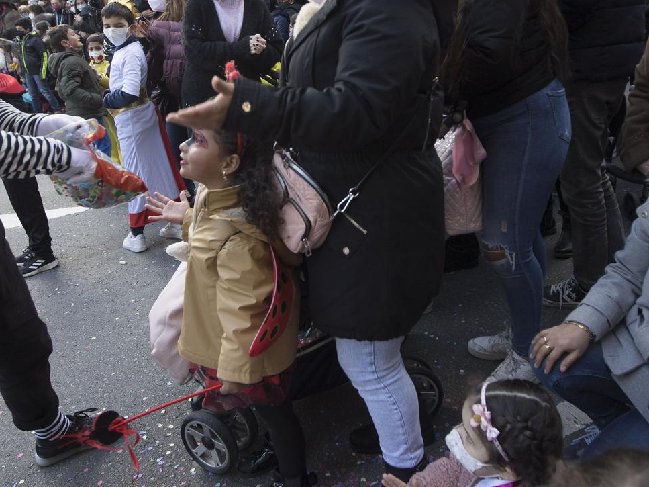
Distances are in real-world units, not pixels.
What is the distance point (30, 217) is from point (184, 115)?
139 inches

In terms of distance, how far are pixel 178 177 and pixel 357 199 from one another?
3.50 m

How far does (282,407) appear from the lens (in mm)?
2222

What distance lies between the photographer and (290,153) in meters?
1.89

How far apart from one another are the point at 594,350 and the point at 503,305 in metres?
1.42

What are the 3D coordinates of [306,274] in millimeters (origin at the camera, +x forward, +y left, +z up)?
(2102, 60, -93)

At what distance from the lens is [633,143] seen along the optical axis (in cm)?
251

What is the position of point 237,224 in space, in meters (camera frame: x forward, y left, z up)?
(1.93, 0.27, 0.07)

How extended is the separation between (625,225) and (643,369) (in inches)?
103

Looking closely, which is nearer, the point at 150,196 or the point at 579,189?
the point at 150,196

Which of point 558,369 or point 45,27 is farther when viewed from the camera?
point 45,27

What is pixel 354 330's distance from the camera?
191cm

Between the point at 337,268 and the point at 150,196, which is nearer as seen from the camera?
the point at 337,268

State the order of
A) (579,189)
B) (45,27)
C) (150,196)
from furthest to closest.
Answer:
1. (45,27)
2. (579,189)
3. (150,196)

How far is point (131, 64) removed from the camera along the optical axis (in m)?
4.28

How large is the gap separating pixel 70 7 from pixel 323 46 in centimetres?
2109

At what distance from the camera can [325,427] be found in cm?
279

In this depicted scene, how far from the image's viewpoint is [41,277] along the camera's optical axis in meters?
4.63

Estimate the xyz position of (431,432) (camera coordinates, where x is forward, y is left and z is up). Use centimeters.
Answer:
(256, -43, -73)

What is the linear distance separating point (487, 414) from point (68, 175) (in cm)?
149

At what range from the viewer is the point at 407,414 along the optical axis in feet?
6.89

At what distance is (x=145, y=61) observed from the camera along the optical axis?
174 inches

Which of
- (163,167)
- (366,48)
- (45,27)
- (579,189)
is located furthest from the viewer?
(45,27)
